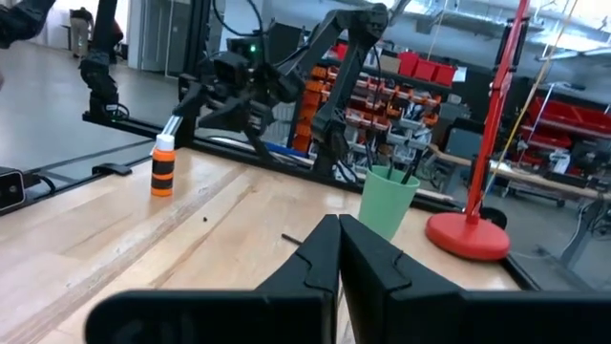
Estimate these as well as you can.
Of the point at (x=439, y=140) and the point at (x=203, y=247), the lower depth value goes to the point at (x=203, y=247).
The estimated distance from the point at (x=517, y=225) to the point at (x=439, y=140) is 1.8 m.
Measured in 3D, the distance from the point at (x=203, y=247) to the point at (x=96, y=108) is 0.6 m.
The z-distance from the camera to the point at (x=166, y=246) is 0.4 m.
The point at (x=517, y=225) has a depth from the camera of 3.3 m.
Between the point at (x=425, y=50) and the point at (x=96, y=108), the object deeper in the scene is the point at (x=425, y=50).
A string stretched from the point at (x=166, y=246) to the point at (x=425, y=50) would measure 5.0 m.
